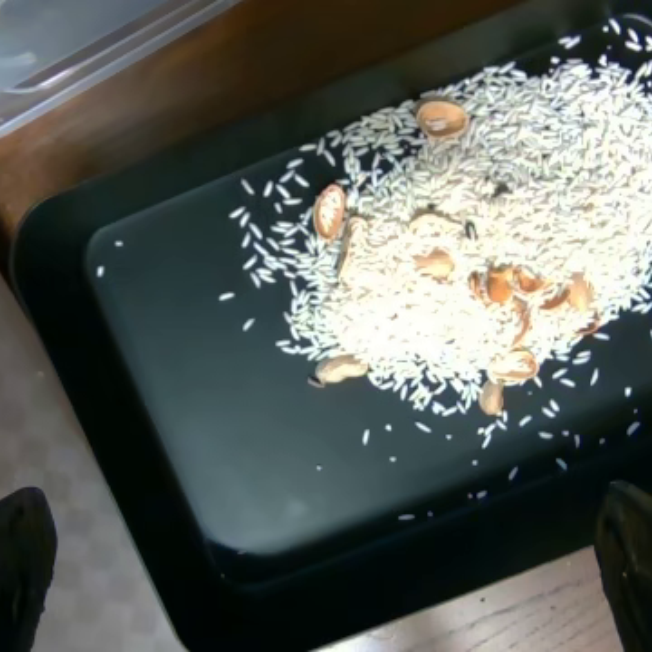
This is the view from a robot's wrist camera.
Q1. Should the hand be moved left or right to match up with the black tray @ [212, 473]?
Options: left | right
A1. left

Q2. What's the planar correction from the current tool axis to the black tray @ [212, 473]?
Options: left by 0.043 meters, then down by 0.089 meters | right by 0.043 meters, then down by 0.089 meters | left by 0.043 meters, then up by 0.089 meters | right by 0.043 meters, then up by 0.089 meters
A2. left by 0.043 meters, then down by 0.089 meters

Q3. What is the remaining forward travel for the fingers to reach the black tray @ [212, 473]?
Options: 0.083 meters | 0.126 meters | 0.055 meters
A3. 0.126 meters

